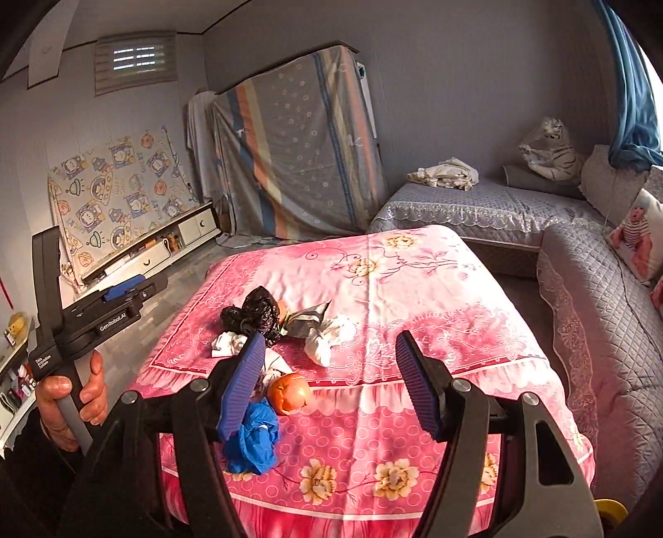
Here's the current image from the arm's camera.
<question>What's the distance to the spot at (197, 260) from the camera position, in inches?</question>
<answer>97.3 in</answer>
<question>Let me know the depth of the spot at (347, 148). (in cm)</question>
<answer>174.8 cm</answer>
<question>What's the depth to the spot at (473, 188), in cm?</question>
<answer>150.5 cm</answer>
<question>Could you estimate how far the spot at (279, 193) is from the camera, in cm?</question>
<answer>223.1 cm</answer>
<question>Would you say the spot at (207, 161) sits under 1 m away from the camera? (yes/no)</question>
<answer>no</answer>
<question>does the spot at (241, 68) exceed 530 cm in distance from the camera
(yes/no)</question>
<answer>no</answer>
